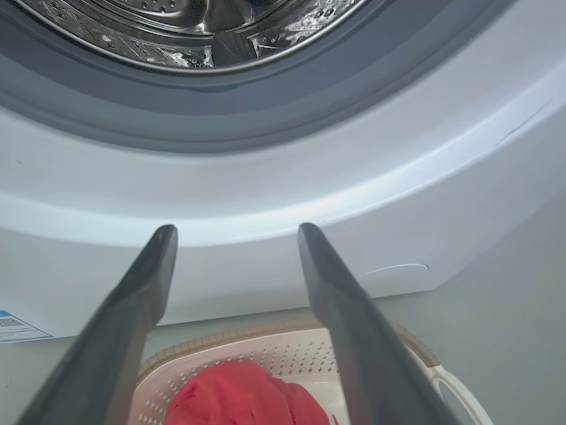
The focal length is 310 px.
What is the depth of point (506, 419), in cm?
37.5
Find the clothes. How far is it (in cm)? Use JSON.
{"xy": [245, 405], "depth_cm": 28.0}
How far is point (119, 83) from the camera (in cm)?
20.7
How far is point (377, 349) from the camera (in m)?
0.06
